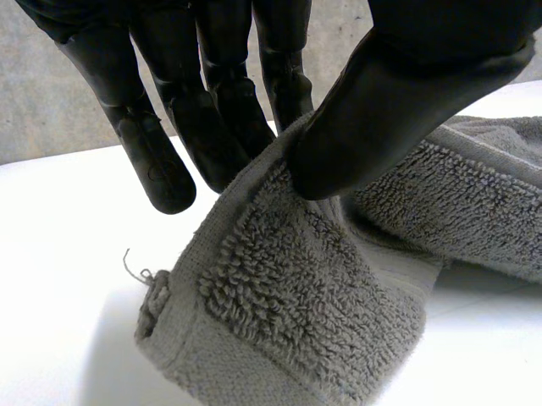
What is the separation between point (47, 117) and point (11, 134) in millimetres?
66

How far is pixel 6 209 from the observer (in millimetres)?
386

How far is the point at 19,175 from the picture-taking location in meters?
0.50

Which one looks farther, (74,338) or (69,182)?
(69,182)

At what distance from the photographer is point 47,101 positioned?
54.8cm

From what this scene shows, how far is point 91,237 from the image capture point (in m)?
0.31

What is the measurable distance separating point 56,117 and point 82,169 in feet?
0.46

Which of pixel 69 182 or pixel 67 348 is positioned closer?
pixel 67 348

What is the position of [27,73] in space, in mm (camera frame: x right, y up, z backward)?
(-389, 212, -525)

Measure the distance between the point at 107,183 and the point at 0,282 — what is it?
0.20 m

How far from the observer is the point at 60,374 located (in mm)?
182

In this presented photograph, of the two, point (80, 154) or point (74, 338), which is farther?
point (80, 154)

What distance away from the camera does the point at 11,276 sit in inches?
10.47

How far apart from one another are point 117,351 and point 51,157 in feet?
1.67

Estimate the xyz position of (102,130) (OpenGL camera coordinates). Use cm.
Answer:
(-30.2, 13.4, -58.7)

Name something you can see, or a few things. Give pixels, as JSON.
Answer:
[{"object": "grey towel", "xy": [296, 305]}]

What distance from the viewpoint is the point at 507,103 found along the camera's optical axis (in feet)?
1.99

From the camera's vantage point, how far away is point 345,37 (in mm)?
637
